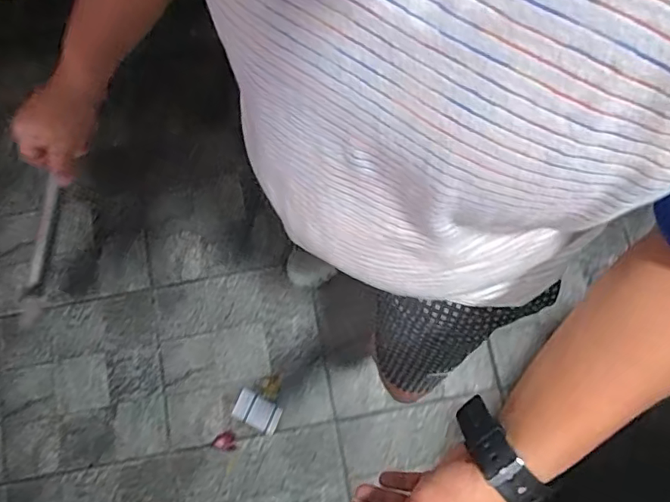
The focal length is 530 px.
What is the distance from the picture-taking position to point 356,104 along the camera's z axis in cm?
24.9

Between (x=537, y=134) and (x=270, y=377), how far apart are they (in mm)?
1159

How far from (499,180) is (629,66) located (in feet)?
0.238

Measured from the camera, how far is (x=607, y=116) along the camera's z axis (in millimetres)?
186

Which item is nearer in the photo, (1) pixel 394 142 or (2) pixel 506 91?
(2) pixel 506 91

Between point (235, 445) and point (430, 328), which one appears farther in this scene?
point (235, 445)

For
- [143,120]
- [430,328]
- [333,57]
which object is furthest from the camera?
[143,120]

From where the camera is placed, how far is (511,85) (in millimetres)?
196

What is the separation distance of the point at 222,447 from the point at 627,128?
1.221m

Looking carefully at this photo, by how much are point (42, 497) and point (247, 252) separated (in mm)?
740

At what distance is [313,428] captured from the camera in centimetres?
126.1

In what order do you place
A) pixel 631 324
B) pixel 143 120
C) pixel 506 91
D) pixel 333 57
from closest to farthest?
pixel 506 91 < pixel 333 57 < pixel 631 324 < pixel 143 120

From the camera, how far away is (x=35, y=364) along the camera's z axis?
130.0cm

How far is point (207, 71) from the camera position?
1.388 meters

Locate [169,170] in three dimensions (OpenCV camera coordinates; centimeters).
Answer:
(-43.4, -21.2, 139.8)

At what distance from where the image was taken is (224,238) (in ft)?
4.465

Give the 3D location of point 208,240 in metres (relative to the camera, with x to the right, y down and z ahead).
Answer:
(-0.324, -0.026, 1.361)

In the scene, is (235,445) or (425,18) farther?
(235,445)

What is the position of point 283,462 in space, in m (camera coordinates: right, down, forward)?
(-0.121, 0.495, 1.243)

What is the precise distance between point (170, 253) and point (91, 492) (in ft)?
1.931

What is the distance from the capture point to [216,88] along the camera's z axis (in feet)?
4.602

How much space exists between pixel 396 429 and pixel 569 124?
3.810 feet

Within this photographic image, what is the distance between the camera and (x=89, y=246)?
4.410 ft
